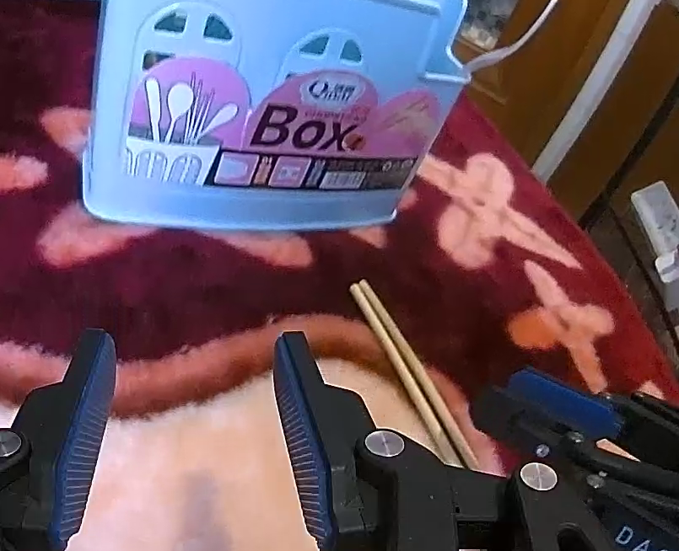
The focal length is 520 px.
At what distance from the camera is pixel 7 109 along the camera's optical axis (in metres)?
0.256

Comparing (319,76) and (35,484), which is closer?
(35,484)

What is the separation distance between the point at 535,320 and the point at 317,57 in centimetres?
20.2

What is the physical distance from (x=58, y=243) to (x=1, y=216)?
3.4 centimetres

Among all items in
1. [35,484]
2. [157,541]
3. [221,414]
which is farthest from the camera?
[221,414]

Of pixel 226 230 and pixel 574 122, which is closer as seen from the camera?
pixel 226 230

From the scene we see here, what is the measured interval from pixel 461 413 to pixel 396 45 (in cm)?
17.0

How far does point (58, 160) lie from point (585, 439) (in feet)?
0.935

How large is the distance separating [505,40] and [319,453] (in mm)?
1667

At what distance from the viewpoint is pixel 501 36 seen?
147.6 centimetres

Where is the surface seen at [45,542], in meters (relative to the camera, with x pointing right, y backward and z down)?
(-0.038, -0.058, 0.040)

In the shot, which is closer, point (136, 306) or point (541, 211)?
point (136, 306)

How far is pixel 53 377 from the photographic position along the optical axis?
168mm

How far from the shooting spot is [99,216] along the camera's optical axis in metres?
0.236

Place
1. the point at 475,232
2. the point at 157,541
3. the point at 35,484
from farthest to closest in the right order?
the point at 475,232 → the point at 157,541 → the point at 35,484

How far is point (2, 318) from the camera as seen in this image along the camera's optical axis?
17.2 cm

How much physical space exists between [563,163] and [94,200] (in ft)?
5.176

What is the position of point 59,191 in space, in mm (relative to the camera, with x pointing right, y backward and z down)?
(-142, -235, -41)

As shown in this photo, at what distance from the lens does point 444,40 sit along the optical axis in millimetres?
277

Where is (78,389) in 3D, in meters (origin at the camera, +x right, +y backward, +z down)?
(-0.047, -0.087, 0.023)

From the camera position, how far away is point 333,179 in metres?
0.272

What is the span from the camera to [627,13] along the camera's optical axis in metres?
1.282

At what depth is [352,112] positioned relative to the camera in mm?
234
